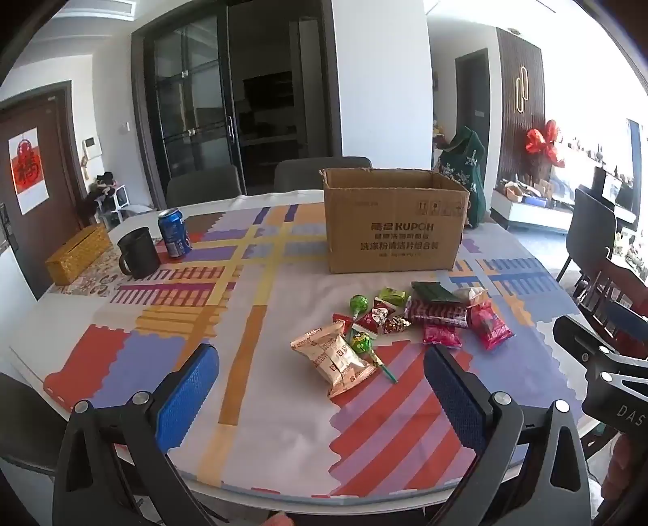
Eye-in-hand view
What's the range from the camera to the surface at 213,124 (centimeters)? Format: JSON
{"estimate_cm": 143.4}
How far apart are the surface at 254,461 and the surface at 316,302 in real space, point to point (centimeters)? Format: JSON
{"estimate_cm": 23.8}
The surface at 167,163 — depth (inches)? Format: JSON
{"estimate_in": 62.1}
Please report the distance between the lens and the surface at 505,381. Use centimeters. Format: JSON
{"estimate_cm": 22.1}
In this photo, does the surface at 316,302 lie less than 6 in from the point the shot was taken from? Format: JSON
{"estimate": false}
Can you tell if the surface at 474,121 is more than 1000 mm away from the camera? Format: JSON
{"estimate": true}
